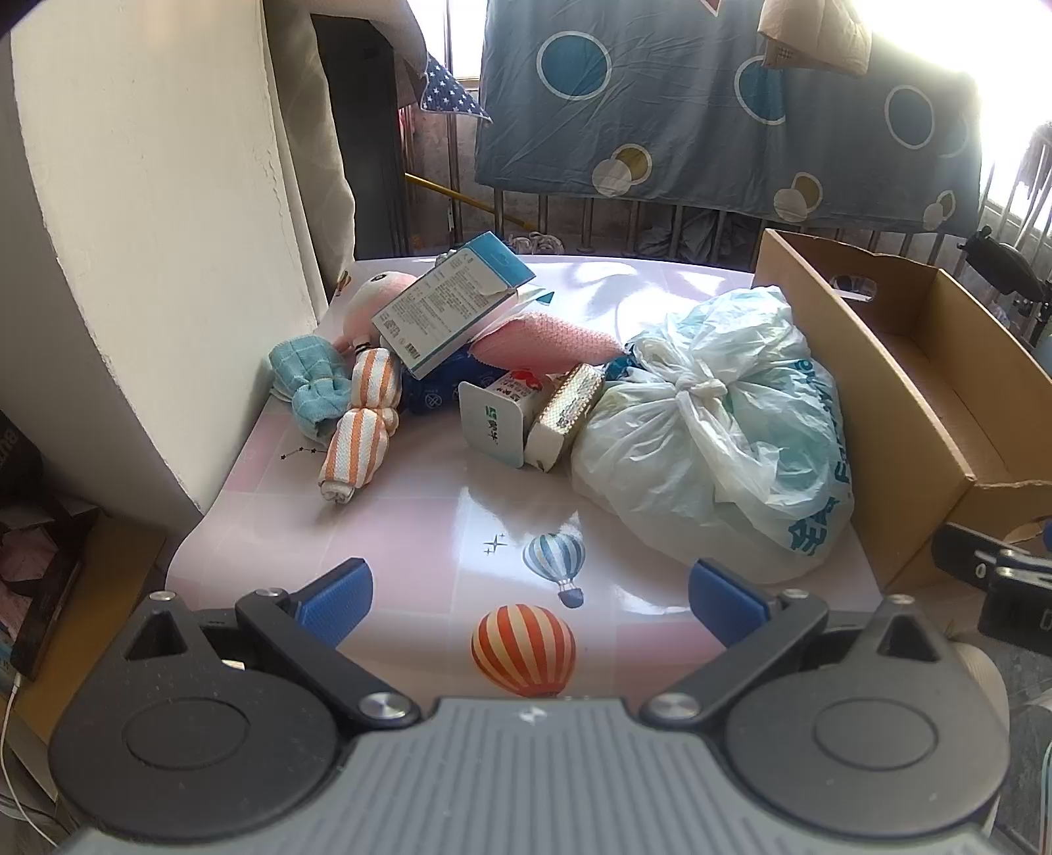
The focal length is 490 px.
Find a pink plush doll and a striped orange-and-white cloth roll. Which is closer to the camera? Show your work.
Pink plush doll: pixel (381, 289), depth: about 44.9 cm
Striped orange-and-white cloth roll: pixel (359, 443), depth: about 35.3 cm
Comparison: 35.3 < 44.9
Closer to the camera: striped orange-and-white cloth roll
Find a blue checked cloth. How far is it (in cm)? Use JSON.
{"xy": [308, 366], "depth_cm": 44.1}
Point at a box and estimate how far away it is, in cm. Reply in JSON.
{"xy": [944, 402], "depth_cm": 42.7}
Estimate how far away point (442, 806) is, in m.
0.043
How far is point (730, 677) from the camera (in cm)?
6.6
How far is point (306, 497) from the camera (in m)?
0.366
